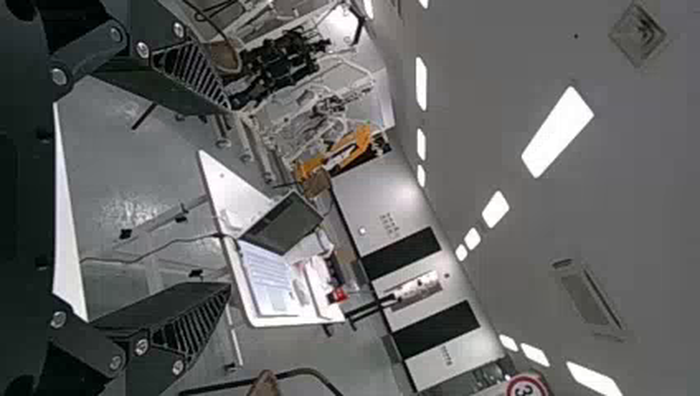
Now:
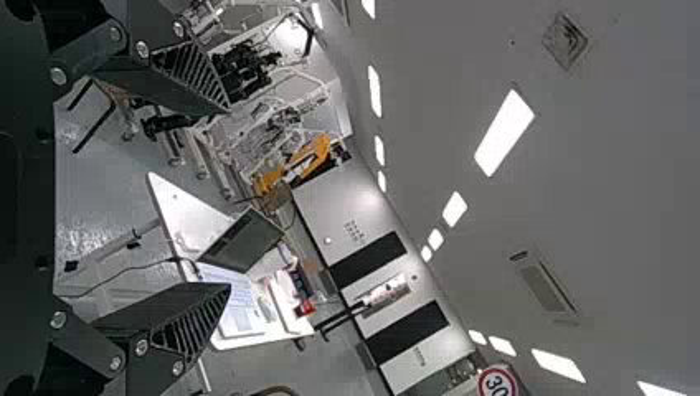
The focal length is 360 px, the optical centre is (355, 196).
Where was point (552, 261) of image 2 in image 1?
[598, 272]
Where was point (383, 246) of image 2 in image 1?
[418, 241]
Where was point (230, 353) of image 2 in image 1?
[264, 331]
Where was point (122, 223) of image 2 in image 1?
[172, 198]
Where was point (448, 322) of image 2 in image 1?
[478, 324]
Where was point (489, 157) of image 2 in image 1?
[538, 157]
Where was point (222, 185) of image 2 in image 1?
[264, 169]
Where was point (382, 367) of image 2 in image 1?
[407, 361]
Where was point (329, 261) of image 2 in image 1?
[362, 252]
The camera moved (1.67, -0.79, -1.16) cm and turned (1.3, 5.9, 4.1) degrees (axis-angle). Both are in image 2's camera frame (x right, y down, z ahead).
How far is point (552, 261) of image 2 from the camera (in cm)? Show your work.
In image 1: (598, 272)
Lens distortion: small
With the camera's turn undone = (598, 272) rotated by (-1.3, -5.9, -4.1) degrees = (553, 260)
Disparity in x = 553 - 552 = 1 px, too small to triangulate
Estimated depth ~ 338.4 cm
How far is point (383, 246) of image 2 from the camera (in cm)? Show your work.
In image 1: (418, 241)
Lens distortion: small
With the camera's turn undone = (418, 241) rotated by (-1.3, -5.9, -4.1) degrees = (384, 245)
Disparity in x = 384 - 383 = 1 px, too small to triangulate
Estimated depth ~ 882.2 cm
